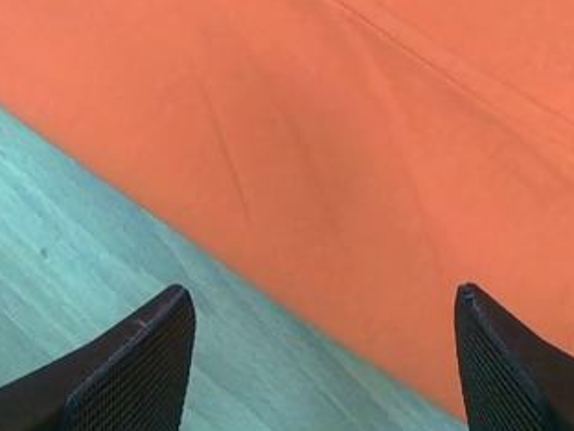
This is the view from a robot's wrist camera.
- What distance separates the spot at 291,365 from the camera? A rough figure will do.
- Approximately 10 inches
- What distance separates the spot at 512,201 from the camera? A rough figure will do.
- Approximately 9 inches
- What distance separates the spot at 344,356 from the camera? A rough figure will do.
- Approximately 10 inches
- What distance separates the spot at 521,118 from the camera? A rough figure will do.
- Approximately 9 inches
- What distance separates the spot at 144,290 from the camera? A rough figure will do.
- Approximately 10 inches
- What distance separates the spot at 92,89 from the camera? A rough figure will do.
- Approximately 10 inches
